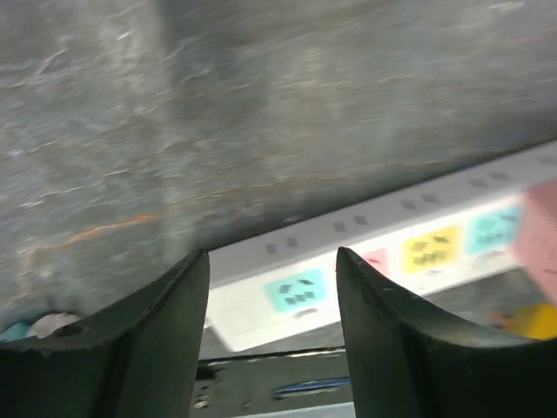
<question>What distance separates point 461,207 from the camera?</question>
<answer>0.208m.</answer>
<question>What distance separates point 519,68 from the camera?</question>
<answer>0.192m.</answer>
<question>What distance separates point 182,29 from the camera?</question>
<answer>0.153m.</answer>
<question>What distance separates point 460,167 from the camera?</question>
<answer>0.229m.</answer>
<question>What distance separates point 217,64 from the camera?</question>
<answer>0.165m.</answer>
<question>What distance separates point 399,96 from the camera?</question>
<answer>0.191m.</answer>
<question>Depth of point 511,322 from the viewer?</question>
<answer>0.376m.</answer>
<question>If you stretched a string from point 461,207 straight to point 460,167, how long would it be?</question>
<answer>0.034m.</answer>
